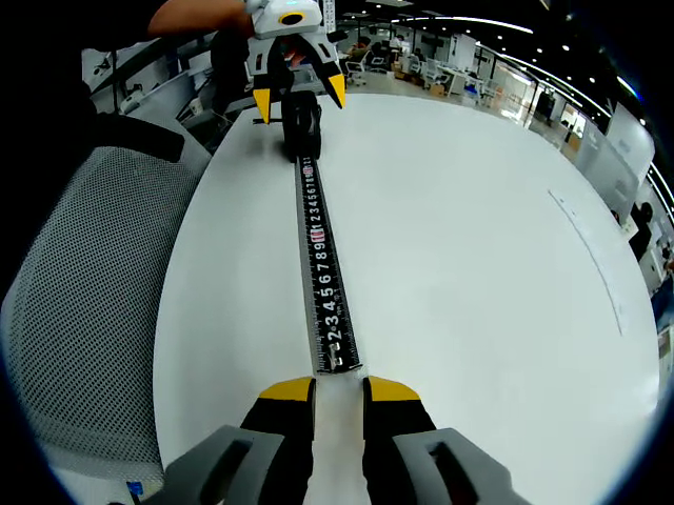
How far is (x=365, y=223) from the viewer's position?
7.66 inches

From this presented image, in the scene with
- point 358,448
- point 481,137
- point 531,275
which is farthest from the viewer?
point 481,137

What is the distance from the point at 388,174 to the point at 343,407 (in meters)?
0.231

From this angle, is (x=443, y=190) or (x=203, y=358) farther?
(x=443, y=190)

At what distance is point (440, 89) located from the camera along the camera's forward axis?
2.719m

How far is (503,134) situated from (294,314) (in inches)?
23.89

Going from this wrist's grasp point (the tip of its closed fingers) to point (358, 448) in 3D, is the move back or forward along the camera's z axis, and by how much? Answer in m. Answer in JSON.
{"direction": "back", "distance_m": 0.021}

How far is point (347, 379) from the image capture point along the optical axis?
0.421 feet

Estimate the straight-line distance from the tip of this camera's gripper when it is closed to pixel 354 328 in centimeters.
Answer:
3.0

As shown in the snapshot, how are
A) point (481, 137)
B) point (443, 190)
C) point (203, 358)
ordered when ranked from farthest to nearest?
point (481, 137), point (443, 190), point (203, 358)

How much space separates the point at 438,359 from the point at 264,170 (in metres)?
0.265

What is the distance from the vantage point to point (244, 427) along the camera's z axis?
61mm

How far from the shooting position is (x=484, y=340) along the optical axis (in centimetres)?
13.8

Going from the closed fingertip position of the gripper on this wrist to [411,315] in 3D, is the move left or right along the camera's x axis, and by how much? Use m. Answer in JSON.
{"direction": "right", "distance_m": 0.047}

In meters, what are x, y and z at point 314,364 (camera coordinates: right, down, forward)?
(-0.016, 0.062, 0.132)

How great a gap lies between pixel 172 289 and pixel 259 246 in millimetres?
94

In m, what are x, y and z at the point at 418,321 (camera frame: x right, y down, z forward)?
(0.056, 0.038, 0.148)

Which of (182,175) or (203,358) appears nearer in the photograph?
(203,358)

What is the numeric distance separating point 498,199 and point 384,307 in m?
0.216

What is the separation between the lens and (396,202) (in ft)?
0.686

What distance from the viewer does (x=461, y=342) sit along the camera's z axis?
0.138 metres

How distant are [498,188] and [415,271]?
203mm

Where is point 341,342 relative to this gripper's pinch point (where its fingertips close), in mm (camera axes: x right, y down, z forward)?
(-3, -16, 7)

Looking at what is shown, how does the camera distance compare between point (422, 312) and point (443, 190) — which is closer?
point (422, 312)

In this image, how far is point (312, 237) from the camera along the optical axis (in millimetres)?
185

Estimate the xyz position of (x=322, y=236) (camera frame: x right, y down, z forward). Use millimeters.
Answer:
(-14, -26, 184)

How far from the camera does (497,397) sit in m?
0.114
